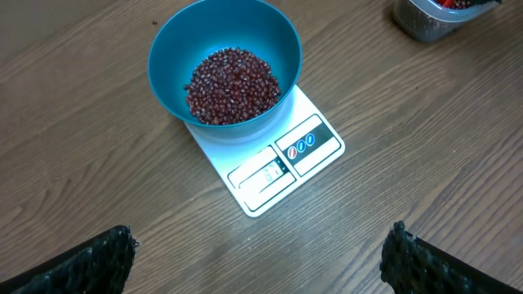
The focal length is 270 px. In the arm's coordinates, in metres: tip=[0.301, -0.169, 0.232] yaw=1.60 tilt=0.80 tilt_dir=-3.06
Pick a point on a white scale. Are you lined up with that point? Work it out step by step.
White scale: at (265, 162)
Where the gripper would land if lowered vertically: (270, 243)
Error right in the image ≈ -0.005 m
Error up in the image ≈ 0.095 m
Image right, in the arm's axes = (cos(yaw), sin(yaw)) = (cos(1.60), sin(1.60)) = (-0.029, 1.000)
Image up, in the arm's axes = (-sin(yaw), cos(yaw)) = (-1.000, -0.029)
Move = error right * image right + error up * image up = -0.005 * (-0.029, 1.000) + 0.095 * (-1.000, -0.029) = (-0.095, -0.008) m
Goal = tip + move = (0.301, -0.169) + (-0.095, -0.008) = (0.206, -0.177) m
Length of the move = sqrt((-0.095)^2 + (-0.008)^2) = 0.095 m
Lined up (within 0.02 m)? 0.095 >= 0.02, so no
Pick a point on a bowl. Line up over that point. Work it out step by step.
Bowl: at (216, 24)
Where the gripper would land if lowered vertically: (270, 243)
Error right in the image ≈ -0.067 m
Error up in the image ≈ 0.261 m
Image right, in the arm's axes = (cos(yaw), sin(yaw)) = (cos(1.60), sin(1.60)) = (-0.029, 1.000)
Image up, in the arm's axes = (-sin(yaw), cos(yaw)) = (-1.000, -0.029)
Move = error right * image right + error up * image up = -0.067 * (-0.029, 1.000) + 0.261 * (-1.000, -0.029) = (-0.259, -0.075) m
Goal = tip + move = (0.301, -0.169) + (-0.259, -0.075) = (0.042, -0.244) m
Length of the move = sqrt((-0.259)^2 + (-0.075)^2) = 0.270 m
Lined up already (within 0.02 m)? 0.270 >= 0.02, so no
